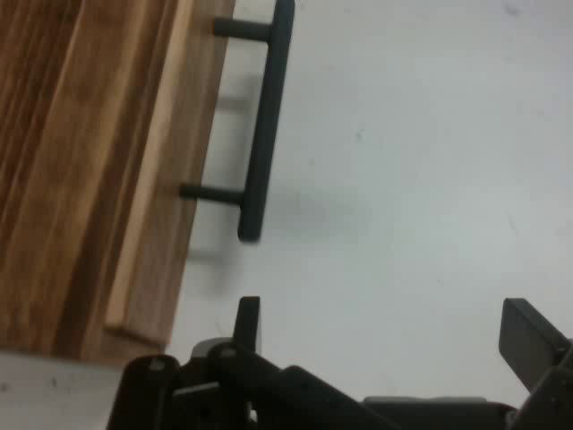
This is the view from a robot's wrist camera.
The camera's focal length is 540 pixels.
1. Verify: the spot at pixel (260,128) has smaller depth from the camera than the spot at pixel (529,90). Return a boolean.
True
2. how far away is the spot at pixel (284,143) from the camera in this shot
43.3 centimetres.
3. How far from the camera would you say the spot at pixel (556,276) is?
39.2 centimetres.
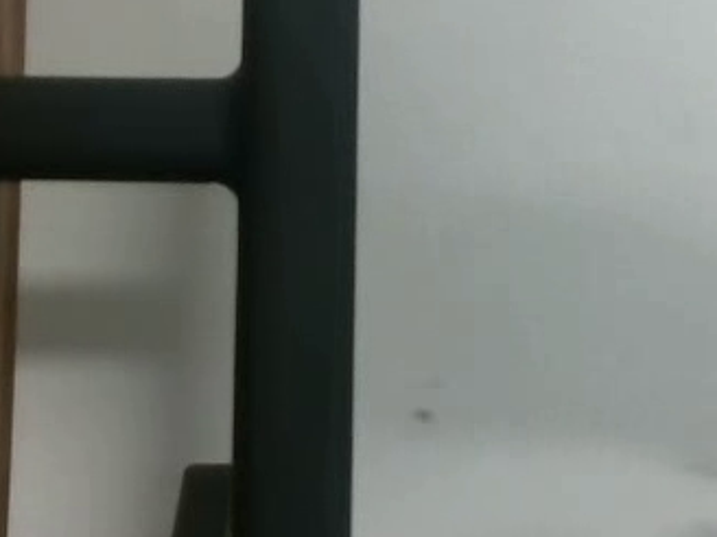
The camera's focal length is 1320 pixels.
4. how far away is the spot at pixel (694,452) from the camera in this shot
23.9 centimetres.
5. How far from the camera would you say the spot at pixel (536,140) is?
24.4 centimetres.
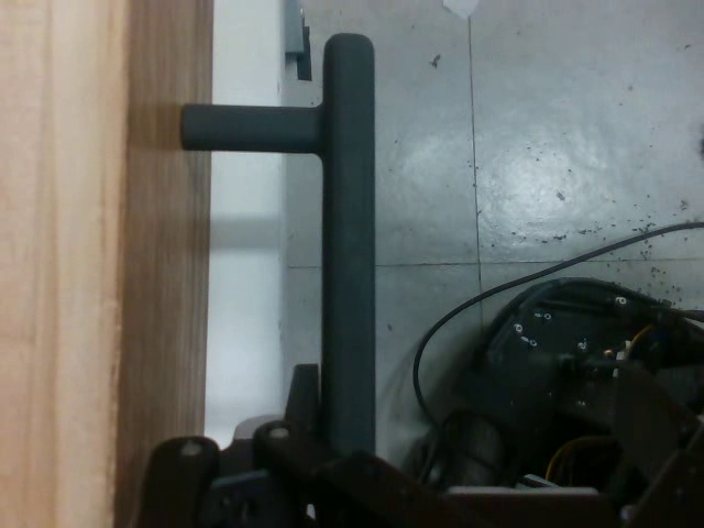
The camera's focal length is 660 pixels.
6. how far away is the spot at pixel (389,328) from the camera in this shot
85.7 centimetres.
7. How far from the camera would you say the spot at pixel (490,341) is?
66.8 centimetres.
